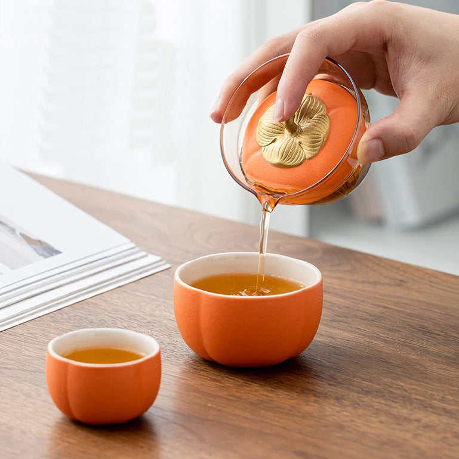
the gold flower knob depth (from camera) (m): 0.58
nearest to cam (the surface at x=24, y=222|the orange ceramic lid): orange ceramic lid
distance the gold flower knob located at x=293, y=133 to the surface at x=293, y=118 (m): 0.01
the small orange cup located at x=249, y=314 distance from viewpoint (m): 0.55
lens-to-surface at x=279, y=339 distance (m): 0.55
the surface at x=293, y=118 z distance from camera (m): 0.59
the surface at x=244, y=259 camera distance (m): 0.61
